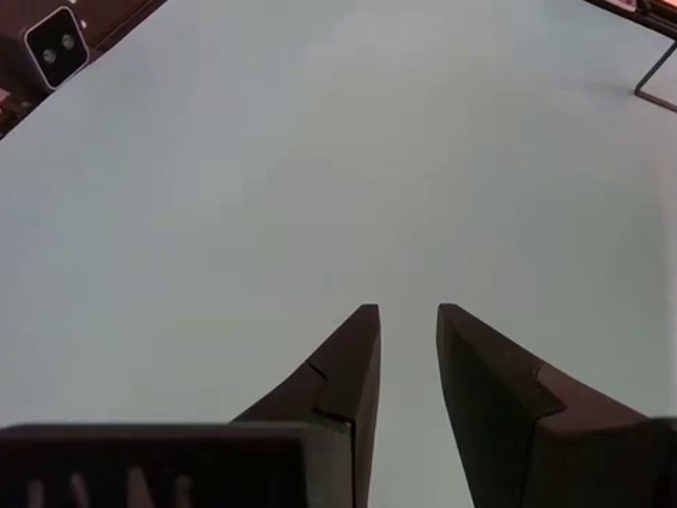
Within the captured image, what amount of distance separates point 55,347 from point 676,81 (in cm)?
65.7

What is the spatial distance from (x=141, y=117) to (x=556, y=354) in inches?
13.21

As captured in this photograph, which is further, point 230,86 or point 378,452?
point 230,86

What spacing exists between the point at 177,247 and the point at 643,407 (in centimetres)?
32.4

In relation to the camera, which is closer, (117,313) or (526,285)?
(117,313)

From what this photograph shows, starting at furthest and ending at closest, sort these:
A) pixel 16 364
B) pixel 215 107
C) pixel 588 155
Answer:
pixel 588 155
pixel 215 107
pixel 16 364

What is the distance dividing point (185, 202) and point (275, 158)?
0.239ft

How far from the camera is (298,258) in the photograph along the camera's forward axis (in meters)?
0.305

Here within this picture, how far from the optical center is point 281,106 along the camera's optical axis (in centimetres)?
37.1

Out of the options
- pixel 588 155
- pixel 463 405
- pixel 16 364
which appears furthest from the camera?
pixel 588 155

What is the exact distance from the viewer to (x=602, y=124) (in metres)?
0.440

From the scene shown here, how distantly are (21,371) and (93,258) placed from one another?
7.0cm

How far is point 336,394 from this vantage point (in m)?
0.066

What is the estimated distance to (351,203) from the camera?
0.335 metres

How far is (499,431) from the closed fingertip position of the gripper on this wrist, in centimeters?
3.9

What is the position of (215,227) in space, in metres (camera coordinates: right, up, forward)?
(-0.080, 0.017, 0.306)

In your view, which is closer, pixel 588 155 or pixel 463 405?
pixel 463 405

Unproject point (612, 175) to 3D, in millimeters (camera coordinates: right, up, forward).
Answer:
(255, 73, 405)

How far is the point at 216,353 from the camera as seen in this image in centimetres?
26.6

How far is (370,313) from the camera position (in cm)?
9.8

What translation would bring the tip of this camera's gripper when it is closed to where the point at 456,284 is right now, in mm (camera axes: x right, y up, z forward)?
(63, -3, 208)

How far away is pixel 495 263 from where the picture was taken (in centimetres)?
33.1

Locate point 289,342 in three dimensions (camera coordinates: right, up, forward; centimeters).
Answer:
(-2.8, -5.2, 27.6)

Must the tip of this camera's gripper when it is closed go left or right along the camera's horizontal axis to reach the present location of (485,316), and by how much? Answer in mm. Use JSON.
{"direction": "right", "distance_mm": 81}

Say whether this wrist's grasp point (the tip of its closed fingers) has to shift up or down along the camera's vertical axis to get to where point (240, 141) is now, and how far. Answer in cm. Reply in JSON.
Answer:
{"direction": "up", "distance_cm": 10.1}

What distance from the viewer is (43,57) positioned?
31.1 cm

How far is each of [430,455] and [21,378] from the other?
219 mm
